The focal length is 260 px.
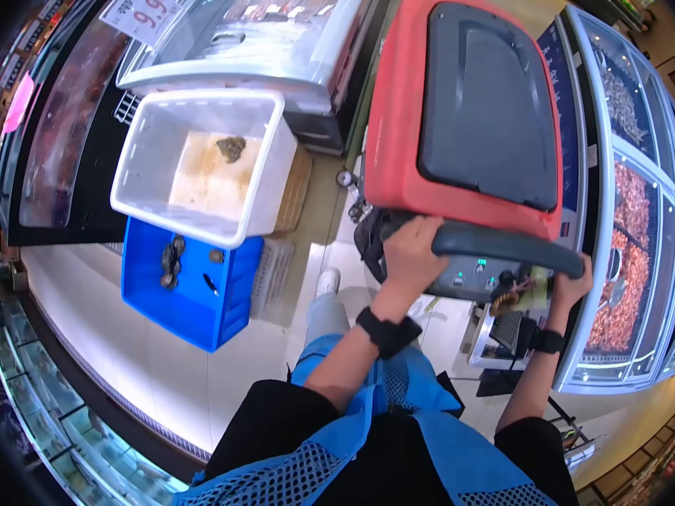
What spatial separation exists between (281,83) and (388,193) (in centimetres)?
45.1

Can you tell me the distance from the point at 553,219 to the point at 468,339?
3.446 ft

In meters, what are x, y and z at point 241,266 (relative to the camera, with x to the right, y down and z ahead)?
(-0.323, 0.048, 0.829)

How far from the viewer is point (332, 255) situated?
1249 mm

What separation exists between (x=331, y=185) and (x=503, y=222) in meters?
0.910

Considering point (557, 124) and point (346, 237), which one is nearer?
point (557, 124)

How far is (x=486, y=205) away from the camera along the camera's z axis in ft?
1.270

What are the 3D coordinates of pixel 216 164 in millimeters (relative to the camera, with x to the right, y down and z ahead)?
(-532, -376, 995)

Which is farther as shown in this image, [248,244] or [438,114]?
[248,244]

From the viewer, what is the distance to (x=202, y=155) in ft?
3.244

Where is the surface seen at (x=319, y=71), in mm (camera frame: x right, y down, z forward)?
(-60, -516, 608)

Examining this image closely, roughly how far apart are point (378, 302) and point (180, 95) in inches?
36.61

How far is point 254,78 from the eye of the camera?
58.6 cm

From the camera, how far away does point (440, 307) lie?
4.055ft

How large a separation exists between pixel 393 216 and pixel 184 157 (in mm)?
1012

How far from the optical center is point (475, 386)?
1.271 metres

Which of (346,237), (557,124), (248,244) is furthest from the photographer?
(346,237)

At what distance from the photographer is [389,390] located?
0.382 meters

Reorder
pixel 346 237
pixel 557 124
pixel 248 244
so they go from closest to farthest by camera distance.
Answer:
pixel 557 124, pixel 248 244, pixel 346 237

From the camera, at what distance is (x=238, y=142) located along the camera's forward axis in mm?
938

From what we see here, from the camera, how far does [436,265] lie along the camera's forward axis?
303mm

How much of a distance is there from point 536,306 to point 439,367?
1.041m
